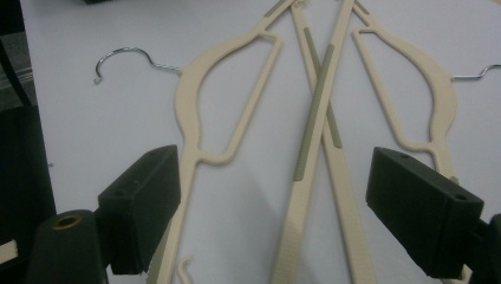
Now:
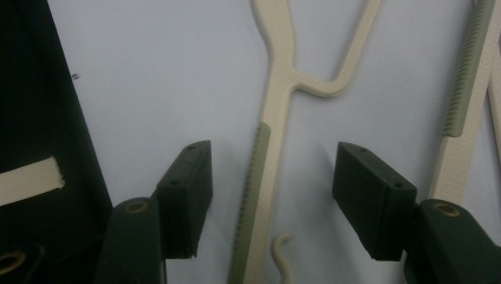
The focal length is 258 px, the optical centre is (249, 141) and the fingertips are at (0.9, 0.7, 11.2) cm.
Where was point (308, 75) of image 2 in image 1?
[208, 152]
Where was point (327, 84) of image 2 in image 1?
[220, 156]
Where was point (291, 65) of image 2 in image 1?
[196, 147]
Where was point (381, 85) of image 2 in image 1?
[255, 154]
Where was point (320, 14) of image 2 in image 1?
[218, 114]
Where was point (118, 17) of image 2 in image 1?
[87, 124]
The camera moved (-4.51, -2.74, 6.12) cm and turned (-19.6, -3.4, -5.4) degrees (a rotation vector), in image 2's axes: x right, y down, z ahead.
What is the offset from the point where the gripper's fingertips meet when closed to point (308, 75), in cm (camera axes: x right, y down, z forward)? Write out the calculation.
Same point in image 1: (208, 152)
Lens distortion: small
Without the rotation = (208, 152) rotated by (19.6, 3.4, 5.4) degrees = (226, 58)
Parallax in x = 226 - 308 = -82 px
Pixels from centre = 226 - 249 = -23 px
Depth = (focal length · move right - pixels from centre · move ahead) / parallax = (258 · (-4.51) - (-23) · 6.12) / (-82) = (-1163.58 - (-140.76)) / (-82) = -1022.82 / (-82) = 12.5 cm
Right of the camera = (x - centre x) · depth / focal length = (308 - 249) · 12.5 / 258 = 2.9 cm
Down from the camera = (y - centre y) · depth / focal length = (75 - 141) · 12.5 / 258 = -3.2 cm
Offset = (right, down, depth) - fingertips = (2.9, -3.2, 12.5) - (0.9, 0.7, 11.2) = (2.0, -3.9, 1.3) cm
Would the fingertips close on that exact spot? no
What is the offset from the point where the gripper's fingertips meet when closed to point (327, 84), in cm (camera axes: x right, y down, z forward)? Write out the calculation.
Same point in image 1: (220, 156)
Lens distortion: small
Without the rotation = (220, 156) rotated by (19.6, 3.4, 5.4) degrees = (238, 64)
Parallax in x = 238 - 327 = -89 px
Pixels from centre = 238 - 249 = -11 px
Depth = (focal length · move right - pixels from centre · move ahead) / parallax = (258 · (-4.51) - (-11) · 6.12) / (-89) = (-1163.58 - (-67.32)) / (-89) = -1096.26 / (-89) = 12.3 cm
Right of the camera = (x - centre x) · depth / focal length = (327 - 249) · 12.3 / 258 = 3.7 cm
Down from the camera = (y - centre y) · depth / focal length = (84 - 141) · 12.3 / 258 = -2.7 cm
Offset = (right, down, depth) - fingertips = (3.7, -2.7, 12.3) - (0.9, 0.7, 11.2) = (2.8, -3.4, 1.1) cm
Would the fingertips close on that exact spot? no
